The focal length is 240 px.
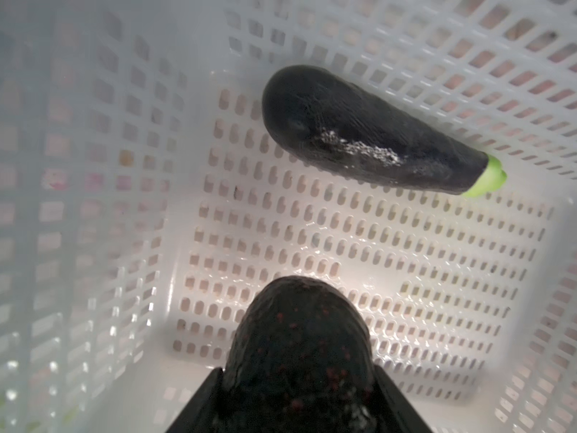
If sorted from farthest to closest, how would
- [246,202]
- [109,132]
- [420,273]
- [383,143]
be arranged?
1. [420,273]
2. [246,202]
3. [383,143]
4. [109,132]

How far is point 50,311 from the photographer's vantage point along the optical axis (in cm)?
9.1

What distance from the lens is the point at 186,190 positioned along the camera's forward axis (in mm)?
154

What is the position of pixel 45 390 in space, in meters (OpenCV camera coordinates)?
(-0.100, 0.067, 0.096)

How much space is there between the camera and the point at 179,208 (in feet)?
0.51

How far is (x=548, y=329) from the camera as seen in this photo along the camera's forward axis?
179 millimetres

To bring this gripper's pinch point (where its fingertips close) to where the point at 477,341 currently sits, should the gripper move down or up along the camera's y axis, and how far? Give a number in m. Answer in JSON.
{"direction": "down", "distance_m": 0.043}

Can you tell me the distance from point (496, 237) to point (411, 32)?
6.36 inches

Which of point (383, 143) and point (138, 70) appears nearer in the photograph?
point (138, 70)

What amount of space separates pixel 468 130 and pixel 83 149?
19.1 centimetres

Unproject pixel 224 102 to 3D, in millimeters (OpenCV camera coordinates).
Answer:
(-38, -61, 149)

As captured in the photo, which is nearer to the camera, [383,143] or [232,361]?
[232,361]

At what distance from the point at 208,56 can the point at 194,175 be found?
0.197 feet

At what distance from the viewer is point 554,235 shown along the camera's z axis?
183 millimetres

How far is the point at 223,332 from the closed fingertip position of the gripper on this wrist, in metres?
0.10

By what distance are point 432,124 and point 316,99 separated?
7.9 centimetres

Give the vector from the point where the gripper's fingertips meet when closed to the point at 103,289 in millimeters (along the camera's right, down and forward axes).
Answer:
(-90, -26, 25)

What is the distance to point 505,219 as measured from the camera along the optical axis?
0.18 meters

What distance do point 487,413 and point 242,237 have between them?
0.854 feet

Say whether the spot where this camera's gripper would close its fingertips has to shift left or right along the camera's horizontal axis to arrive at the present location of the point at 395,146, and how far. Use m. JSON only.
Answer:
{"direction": "right", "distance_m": 0.055}

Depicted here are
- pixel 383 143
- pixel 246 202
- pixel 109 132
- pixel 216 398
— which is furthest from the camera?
pixel 246 202

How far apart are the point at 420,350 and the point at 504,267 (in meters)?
0.09

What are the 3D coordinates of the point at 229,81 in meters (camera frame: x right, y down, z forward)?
(-0.034, -0.072, 0.146)

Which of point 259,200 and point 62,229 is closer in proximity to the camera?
point 62,229

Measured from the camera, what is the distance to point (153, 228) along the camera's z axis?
0.14m

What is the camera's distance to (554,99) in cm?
10.9

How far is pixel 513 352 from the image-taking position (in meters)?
0.20
